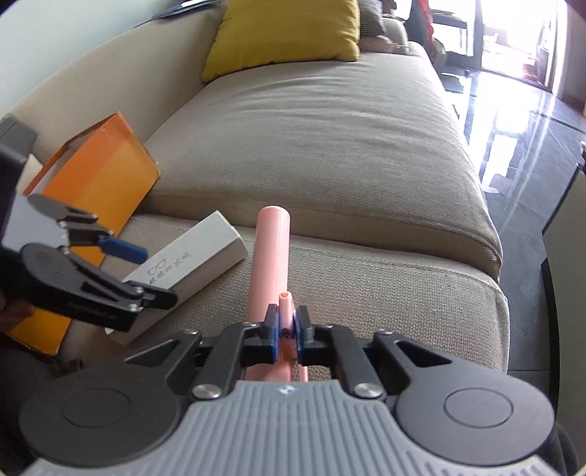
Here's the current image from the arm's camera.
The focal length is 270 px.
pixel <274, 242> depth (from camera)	15.0 cm
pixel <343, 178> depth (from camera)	26.7 cm
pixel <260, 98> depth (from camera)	42.0 cm
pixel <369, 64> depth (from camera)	48.7 cm
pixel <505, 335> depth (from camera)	16.8 cm
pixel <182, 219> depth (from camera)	31.3 cm
